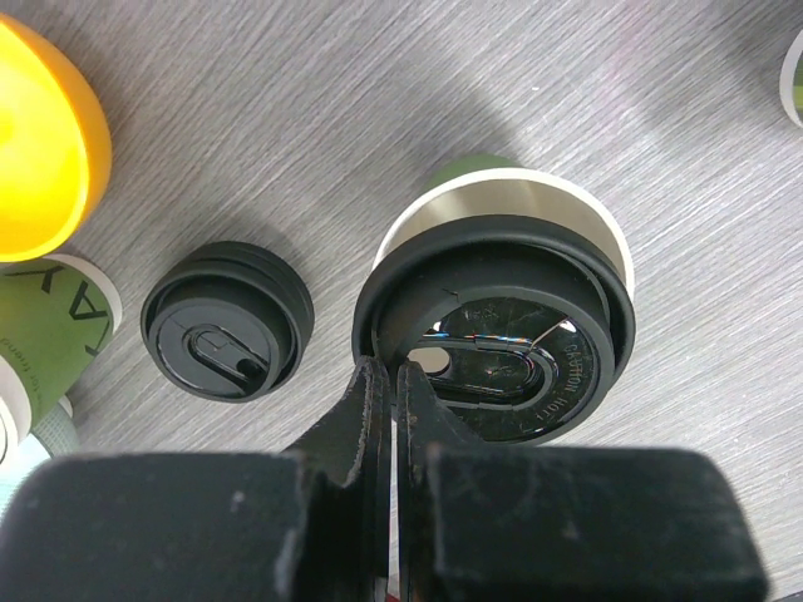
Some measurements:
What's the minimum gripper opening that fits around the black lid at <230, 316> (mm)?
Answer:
89mm
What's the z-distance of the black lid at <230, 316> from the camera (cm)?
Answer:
25.1cm
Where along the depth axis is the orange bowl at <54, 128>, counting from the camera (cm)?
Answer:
24.0cm
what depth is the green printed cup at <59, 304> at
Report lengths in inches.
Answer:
9.9in
